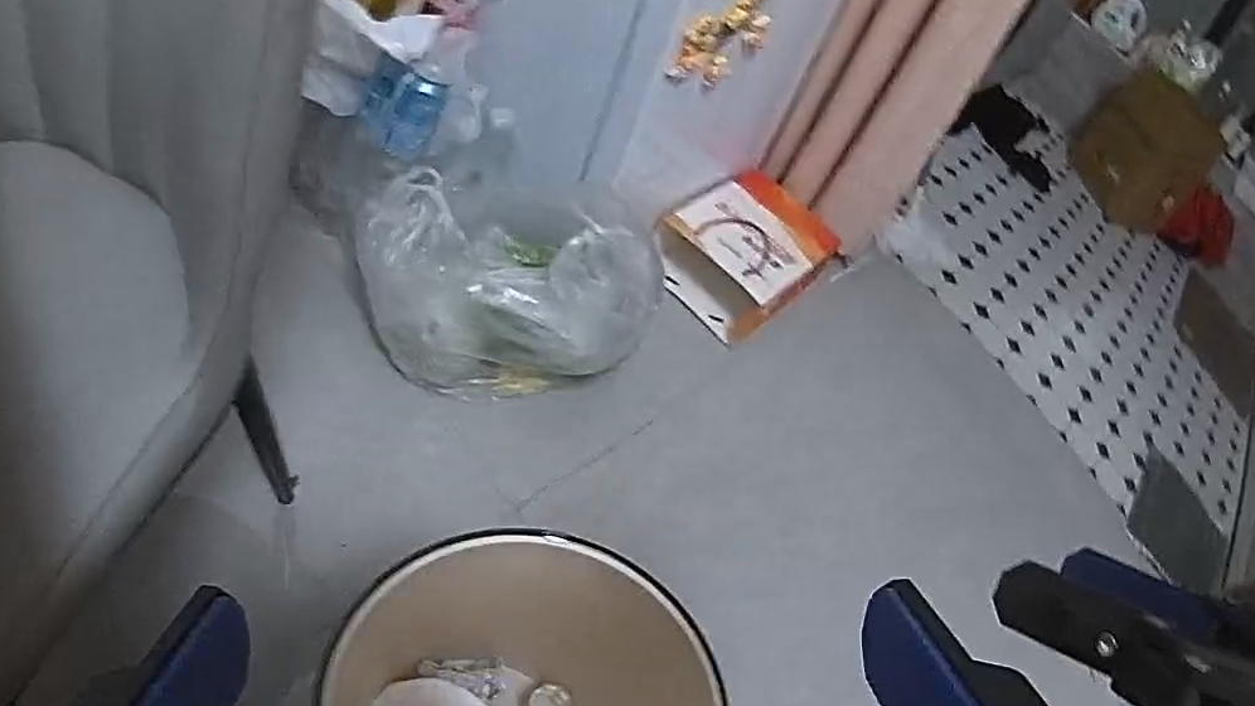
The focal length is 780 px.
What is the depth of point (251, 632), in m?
0.776
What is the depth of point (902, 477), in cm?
111.8
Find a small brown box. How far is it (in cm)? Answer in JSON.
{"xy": [1151, 145], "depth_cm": 180.1}
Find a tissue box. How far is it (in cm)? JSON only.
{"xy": [744, 247], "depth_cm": 115.2}
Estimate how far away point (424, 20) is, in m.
0.887
